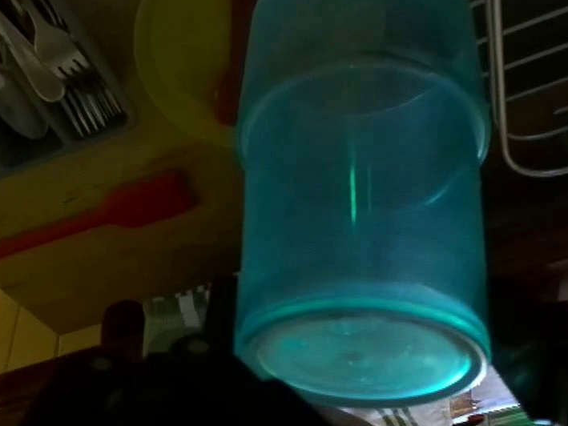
Let me know the depth of the point at column 306, row 238. Roughly is fine. Answer in a sentence.
I'd say 144 millimeters.
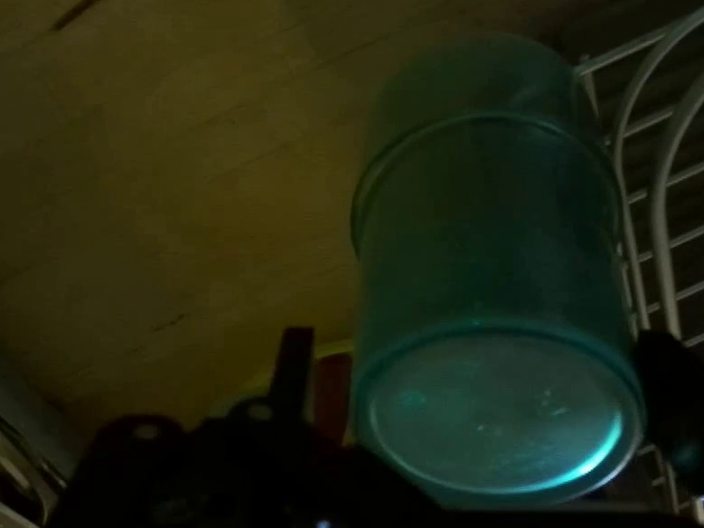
Let me know the depth of the cup @ column 494, row 231. Roughly is fine. Answer in a sentence.
I'd say 158 millimeters.
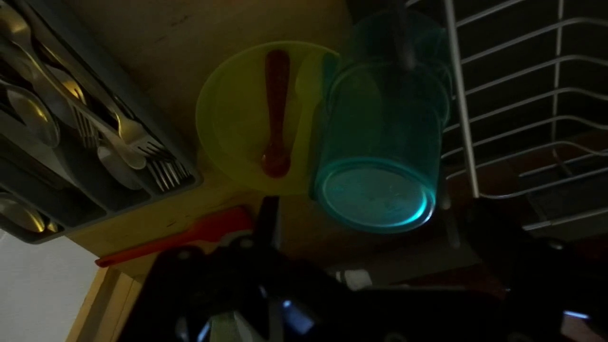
Let me know the depth of the cup @ column 382, row 128. Roughly is fine. Answer in a sentence.
I'd say 170 millimeters.
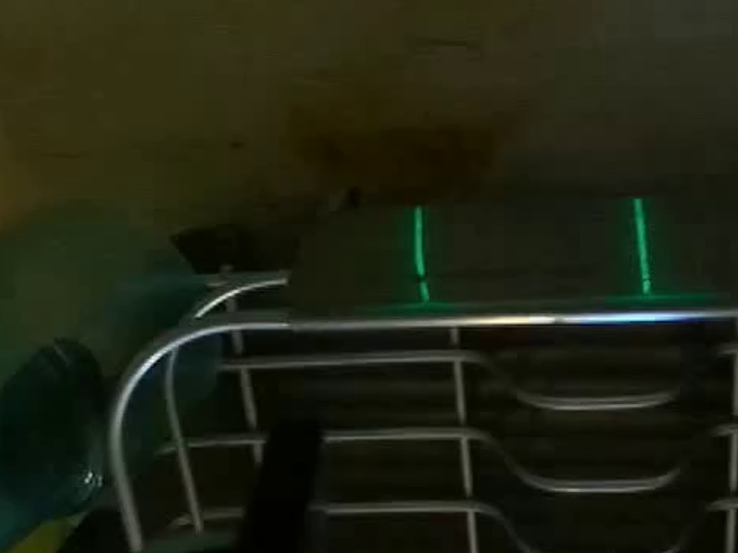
Let me know the depth of the point at column 21, row 520. Roughly is fine. Answer in a sentence.
I'd say 315 millimeters.
